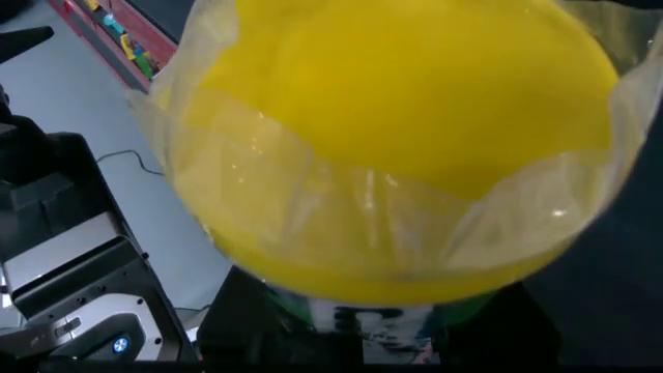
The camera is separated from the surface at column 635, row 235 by 26.7 cm.
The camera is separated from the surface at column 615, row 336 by 23.0 cm.
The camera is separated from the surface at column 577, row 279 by 25.1 cm.
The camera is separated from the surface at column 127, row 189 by 146.2 cm.
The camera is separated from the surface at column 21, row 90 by 171.5 cm.
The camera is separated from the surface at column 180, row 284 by 124.2 cm.
